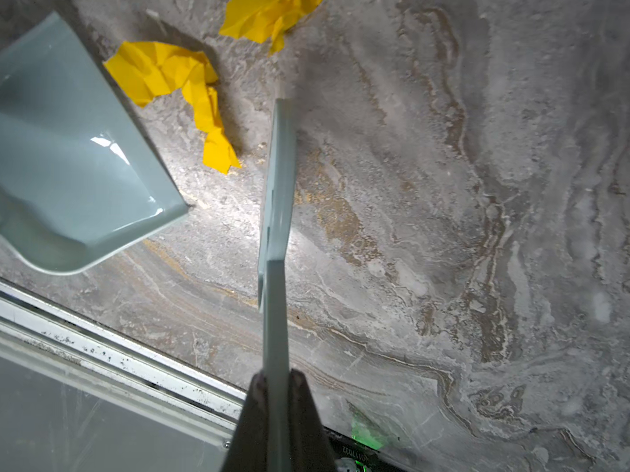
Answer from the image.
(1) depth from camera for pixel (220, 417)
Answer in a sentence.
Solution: Pixel (220, 417) sits about 32.1 cm away.
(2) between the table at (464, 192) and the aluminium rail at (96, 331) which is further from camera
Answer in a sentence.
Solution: That would be the aluminium rail.
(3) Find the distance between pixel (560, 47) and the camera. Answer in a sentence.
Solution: It's roughly 18.7 cm from the lens.
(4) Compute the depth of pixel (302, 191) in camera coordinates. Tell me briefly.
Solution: 21.5 cm from the camera.
